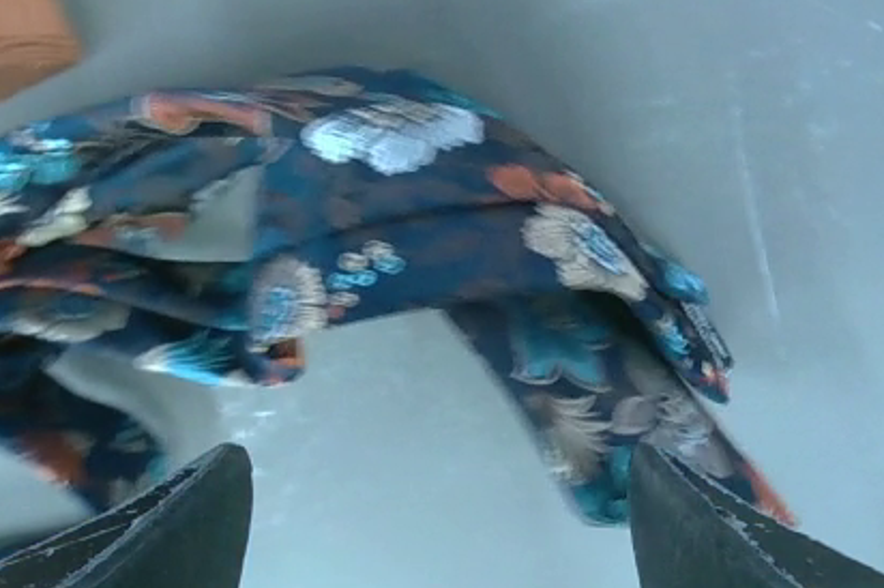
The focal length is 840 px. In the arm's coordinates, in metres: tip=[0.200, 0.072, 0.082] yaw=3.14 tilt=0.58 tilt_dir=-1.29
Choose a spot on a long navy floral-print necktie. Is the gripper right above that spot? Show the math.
Long navy floral-print necktie: at (185, 230)
Where the gripper would land: (493, 339)
Offset right in the image ≈ -0.080 m
Offset up in the image ≈ 0.026 m
Image right, in the arm's axes = (cos(yaw), sin(yaw)) = (cos(3.14), sin(3.14)) = (-1.000, 0.002)
Image up, in the arm's axes = (-sin(yaw), cos(yaw)) = (-0.002, -1.000)
Move = offset right × image right + offset up × image up = -0.080 × (-1.000, 0.002) + 0.026 × (-0.002, -1.000) = (0.080, -0.026) m
Goal = tip + move = (0.200, 0.072) + (0.080, -0.026) = (0.280, 0.046) m
Distance to move = √(0.080² + (-0.026)²) = 0.084 m
Lined up (within 0.02 m)? 0.084 ≥ 0.02, so no
